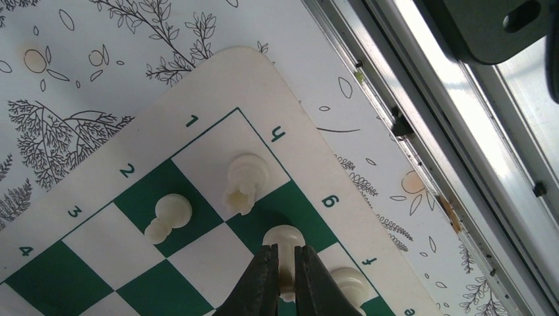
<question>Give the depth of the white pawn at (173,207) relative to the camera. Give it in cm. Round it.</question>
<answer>Roughly 12 centimetres</answer>
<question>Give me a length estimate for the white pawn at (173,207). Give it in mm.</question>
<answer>Roughly 22 millimetres</answer>
